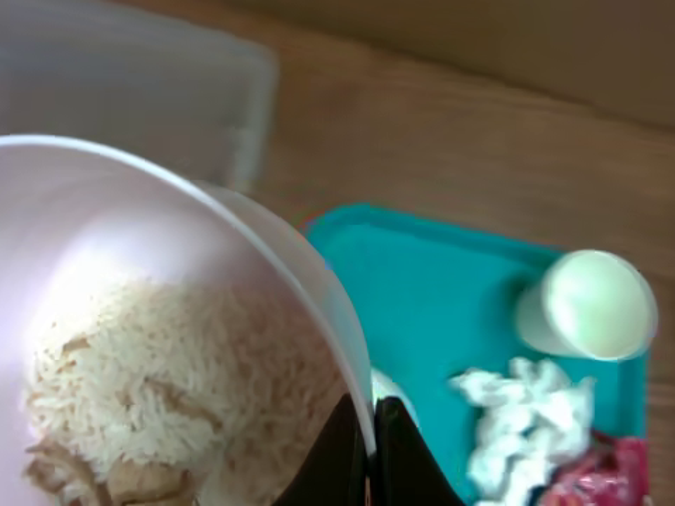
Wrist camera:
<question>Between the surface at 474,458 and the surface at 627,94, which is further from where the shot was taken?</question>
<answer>When the surface at 627,94 and the surface at 474,458 are compared by camera distance, the farther is the surface at 627,94.</answer>
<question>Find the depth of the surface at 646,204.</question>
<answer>Along the camera's viewing axis, the surface at 646,204 is 17 in out.</answer>
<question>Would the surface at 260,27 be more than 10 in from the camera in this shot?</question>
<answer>yes</answer>
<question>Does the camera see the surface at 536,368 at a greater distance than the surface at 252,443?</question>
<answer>yes</answer>
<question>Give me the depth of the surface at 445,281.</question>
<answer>Along the camera's viewing axis, the surface at 445,281 is 15 in out.</answer>
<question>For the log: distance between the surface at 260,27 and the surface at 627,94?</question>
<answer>The actual distance between the surface at 260,27 and the surface at 627,94 is close to 14 in.</answer>
